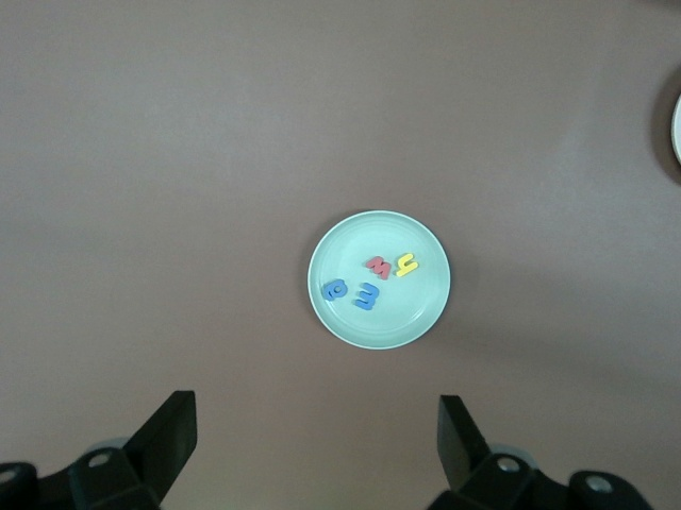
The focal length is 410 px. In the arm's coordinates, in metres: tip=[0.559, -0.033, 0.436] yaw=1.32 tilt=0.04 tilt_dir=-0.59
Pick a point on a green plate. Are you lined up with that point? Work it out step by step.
Green plate: pixel (378, 233)
Spot straight below the gripper: (341, 263)
Gap right in the image ≈ 0.053 m
Gap up in the image ≈ 0.043 m
Image right, in the arm's axes = (cos(yaw), sin(yaw)) = (cos(1.32), sin(1.32)) = (0.248, 0.969)
Image up, in the arm's axes = (-sin(yaw), cos(yaw)) = (-0.969, 0.248)
Move = gap right × image right + gap up × image up = 0.053 × (0.248, 0.969) + 0.043 × (-0.969, 0.248) = (-0.029, 0.062) m
New position = tip + move = (0.559, -0.033) + (-0.029, 0.062) = (0.530, 0.029) m
Length of the move = √((-0.029)² + 0.062²) = 0.068 m
Lined up (within 0.02 m)? 0.068 ≥ 0.02, so no
